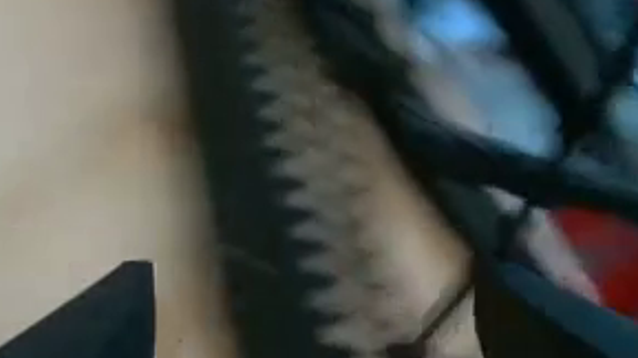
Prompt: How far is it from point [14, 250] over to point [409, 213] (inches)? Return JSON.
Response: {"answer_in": 10.4}

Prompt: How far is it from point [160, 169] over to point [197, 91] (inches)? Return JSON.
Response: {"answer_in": 2.1}

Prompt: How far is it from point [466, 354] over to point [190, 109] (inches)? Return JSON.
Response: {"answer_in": 8.0}

